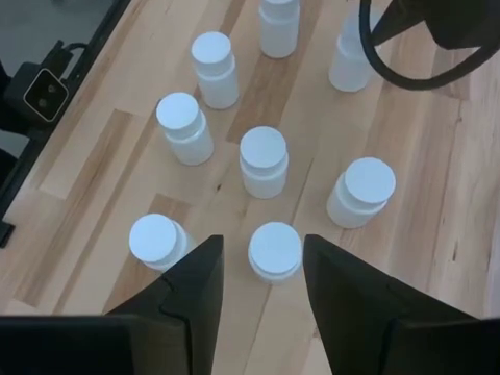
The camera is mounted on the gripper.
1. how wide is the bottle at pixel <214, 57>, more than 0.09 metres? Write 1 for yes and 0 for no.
0
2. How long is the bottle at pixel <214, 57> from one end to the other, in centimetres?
about 7.4 centimetres
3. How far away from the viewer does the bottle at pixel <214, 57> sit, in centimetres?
about 29.5 centimetres
